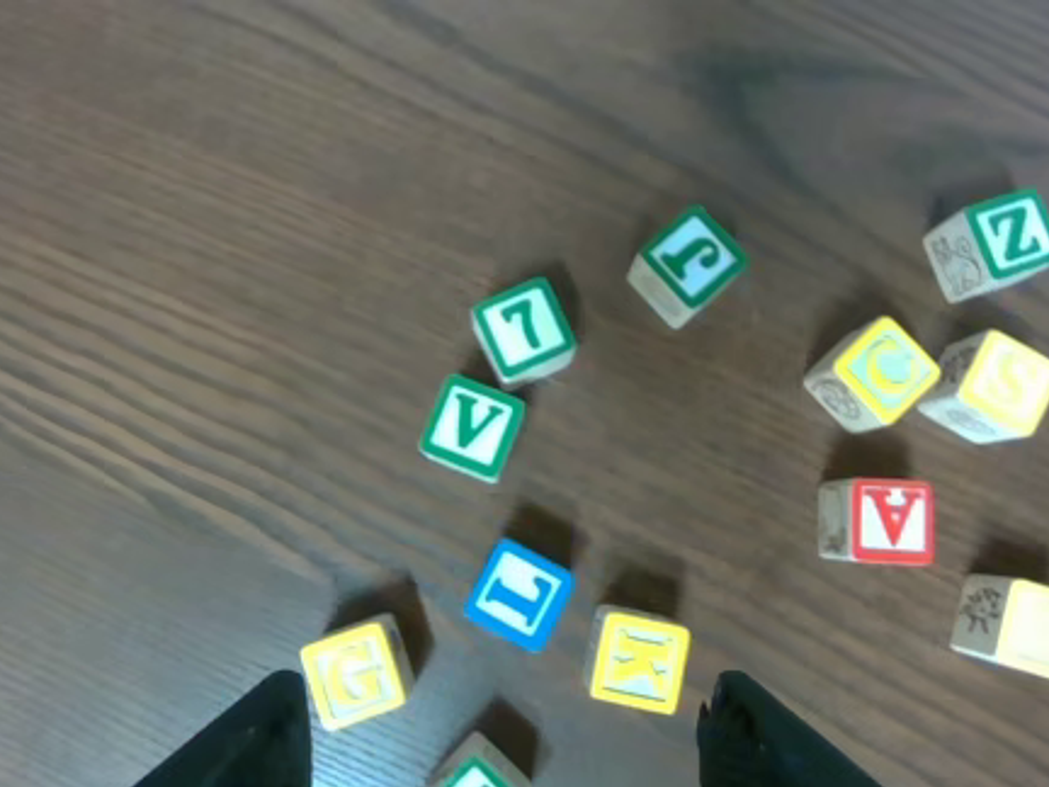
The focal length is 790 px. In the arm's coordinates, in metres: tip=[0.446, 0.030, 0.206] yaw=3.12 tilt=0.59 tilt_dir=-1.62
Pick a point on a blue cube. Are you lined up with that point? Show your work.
Blue cube: at (518, 603)
Going straight down, the gripper lands at: (484, 607)
Offset right in the picture ≈ 0.012 m
Offset up in the picture ≈ 0.001 m
Picture right, in the arm's axes = (cos(yaw), sin(yaw)) = (cos(3.12), sin(3.12)) = (-1.000, 0.022)
Picture up, in the arm's axes = (-sin(yaw), cos(yaw)) = (-0.022, -1.000)
Move = offset right × picture right + offset up × picture up = 0.012 × (-1.000, 0.022) + 0.001 × (-0.022, -1.000) = (-0.012, -0.001) m
Target = tip + move = (0.446, 0.030) + (-0.012, -0.001) = (0.434, 0.029) m
Distance to move = √((-0.012)² + (-0.001)²) = 0.012 m
Lined up (within 0.02 m)? 0.012 < 0.02, so yes
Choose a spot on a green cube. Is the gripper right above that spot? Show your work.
Green cube: at (479, 414)
Going straight down, the gripper lands at: (484, 607)
Offset right in the picture ≈ -0.002 m
Offset up in the picture ≈ 0.067 m
Picture right, in the arm's axes = (cos(yaw), sin(yaw)) = (cos(3.12), sin(3.12)) = (-1.000, 0.022)
Picture up, in the arm's axes = (-sin(yaw), cos(yaw)) = (-0.022, -1.000)
Move = offset right × picture right + offset up × picture up = -0.002 × (-1.000, 0.022) + 0.067 × (-0.022, -1.000) = (0.001, -0.067) m
Target = tip + move = (0.446, 0.030) + (0.001, -0.067) = (0.447, -0.037) m
Distance to move = √(0.001² + (-0.067)²) = 0.067 m
Lined up (within 0.02 m)? 0.067 ≥ 0.02, so no
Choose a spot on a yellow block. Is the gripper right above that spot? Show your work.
Yellow block: at (355, 666)
Going straight down, the gripper lands at: (484, 607)
Offset right in the picture ≈ -0.044 m
Offset up in the picture ≈ -0.021 m
Picture right, in the arm's axes = (cos(yaw), sin(yaw)) = (cos(3.12), sin(3.12)) = (-1.000, 0.022)
Picture up, in the arm's axes = (-sin(yaw), cos(yaw)) = (-0.022, -1.000)
Move = offset right × picture right + offset up × picture up = -0.044 × (-1.000, 0.022) + (-0.021) × (-0.022, -1.000) = (0.044, 0.020) m
Target = tip + move = (0.446, 0.030) + (0.044, 0.020) = (0.490, 0.050) m
Distance to move = √(0.044² + 0.020²) = 0.048 m
Lined up (within 0.02 m)? 0.048 ≥ 0.02, so no
